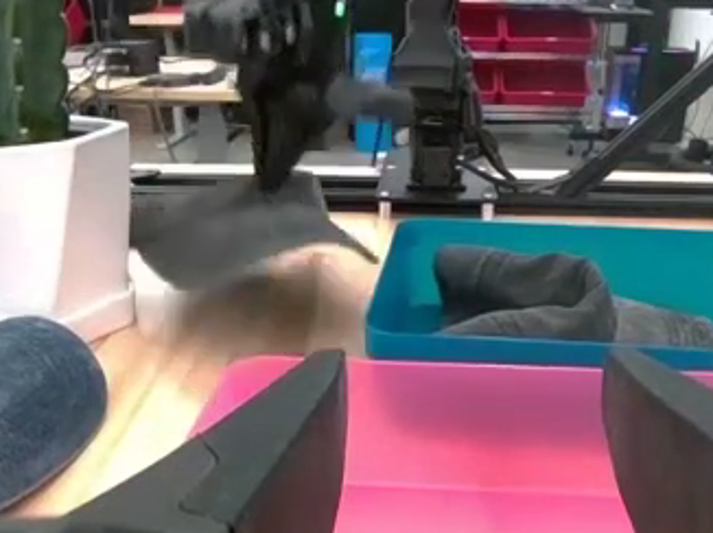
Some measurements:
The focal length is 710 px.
Operator: If the camera had to dodge the stitched brim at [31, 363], which way should it dodge, left or right?
Robot: right
Operator: Compared with panning right, does panning the camera left carry more or less chance of the stitched brim blocking the middle of the view?
Robot: more
